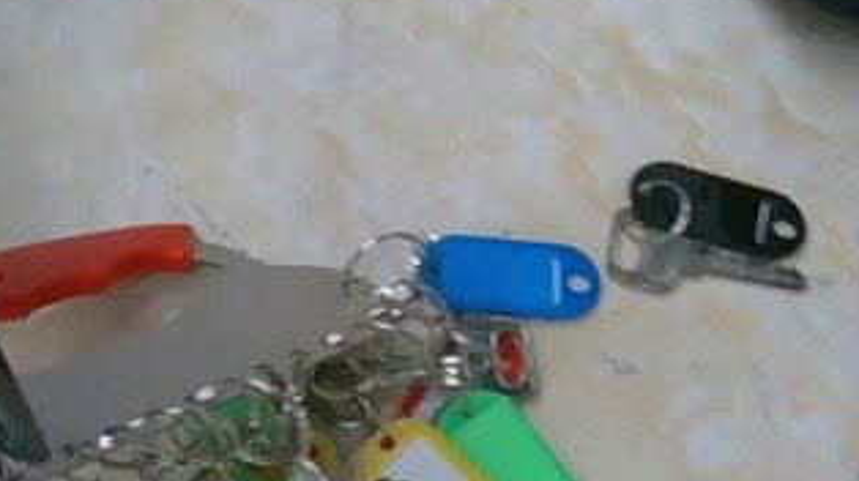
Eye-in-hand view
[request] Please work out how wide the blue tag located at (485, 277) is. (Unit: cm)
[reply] ~1.9 centimeters
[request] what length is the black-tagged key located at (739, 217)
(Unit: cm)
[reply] ~4.9 centimeters
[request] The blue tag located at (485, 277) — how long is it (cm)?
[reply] ~4.7 centimeters
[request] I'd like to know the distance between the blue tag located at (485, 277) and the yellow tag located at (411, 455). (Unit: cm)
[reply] ~5.2 centimeters
